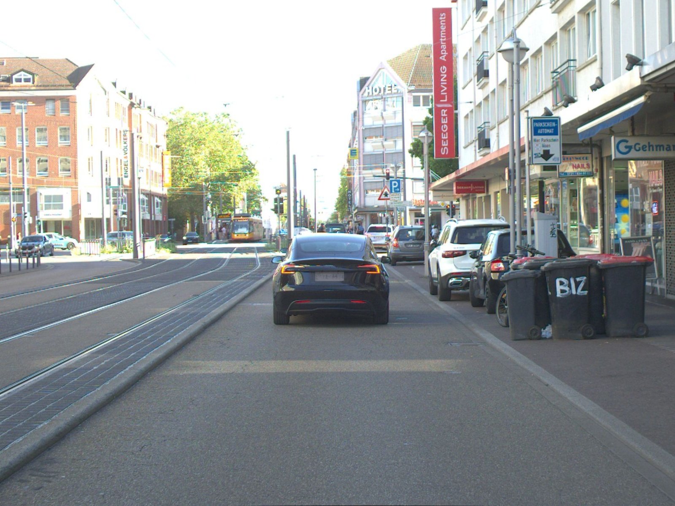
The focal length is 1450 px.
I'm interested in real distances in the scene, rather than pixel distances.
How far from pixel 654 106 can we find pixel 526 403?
10099 millimetres

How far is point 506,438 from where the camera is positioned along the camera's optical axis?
410 inches

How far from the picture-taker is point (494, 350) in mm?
17976

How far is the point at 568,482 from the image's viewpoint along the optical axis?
872 centimetres

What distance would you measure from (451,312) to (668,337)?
297 inches

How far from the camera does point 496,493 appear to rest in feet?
27.4

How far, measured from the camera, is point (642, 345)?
57.5 ft

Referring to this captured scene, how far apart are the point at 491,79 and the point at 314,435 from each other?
53.9m

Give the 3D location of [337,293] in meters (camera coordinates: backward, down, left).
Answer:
(-21.93, 0.61, 0.00)

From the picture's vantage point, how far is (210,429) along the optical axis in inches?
434

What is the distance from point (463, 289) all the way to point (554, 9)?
1630 cm

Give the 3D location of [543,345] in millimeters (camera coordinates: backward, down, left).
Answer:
(-18112, 1150, -2584)

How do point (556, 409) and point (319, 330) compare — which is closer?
point (556, 409)

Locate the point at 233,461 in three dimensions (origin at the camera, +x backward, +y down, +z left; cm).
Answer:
(-940, 135, 67)

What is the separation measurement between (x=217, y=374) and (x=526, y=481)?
6737 millimetres

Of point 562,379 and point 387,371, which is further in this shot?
point 387,371

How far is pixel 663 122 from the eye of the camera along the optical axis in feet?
82.6

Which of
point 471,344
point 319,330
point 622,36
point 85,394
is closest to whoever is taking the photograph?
point 85,394

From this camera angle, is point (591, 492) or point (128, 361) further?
point (128, 361)

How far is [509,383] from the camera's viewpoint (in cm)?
1406

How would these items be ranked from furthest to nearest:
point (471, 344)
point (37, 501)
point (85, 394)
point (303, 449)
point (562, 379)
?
point (471, 344) > point (562, 379) > point (85, 394) > point (303, 449) > point (37, 501)

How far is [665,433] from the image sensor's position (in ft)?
34.6

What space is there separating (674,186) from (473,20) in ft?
145
